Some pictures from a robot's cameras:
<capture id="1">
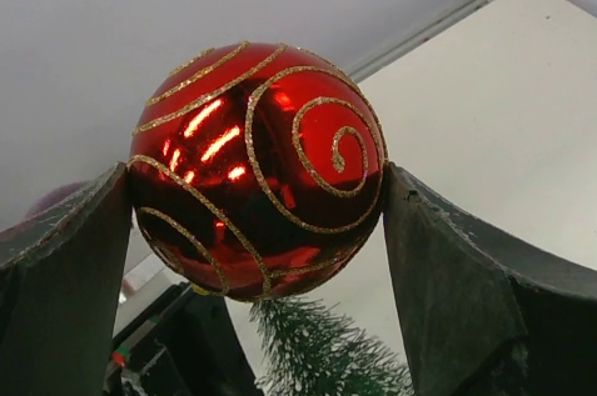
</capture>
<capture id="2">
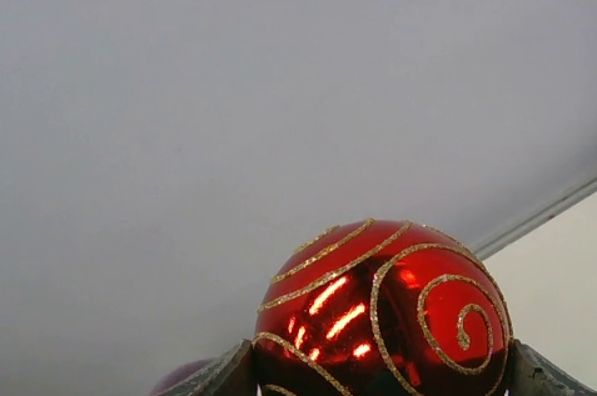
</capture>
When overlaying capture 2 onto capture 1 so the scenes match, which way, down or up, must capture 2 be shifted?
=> up
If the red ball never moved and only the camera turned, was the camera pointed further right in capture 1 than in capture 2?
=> yes
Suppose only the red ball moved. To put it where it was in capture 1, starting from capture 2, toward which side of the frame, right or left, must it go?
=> left
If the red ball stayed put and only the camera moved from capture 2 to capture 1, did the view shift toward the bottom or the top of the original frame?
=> the bottom
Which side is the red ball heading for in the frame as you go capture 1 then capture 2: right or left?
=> right
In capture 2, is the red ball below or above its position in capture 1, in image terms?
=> below
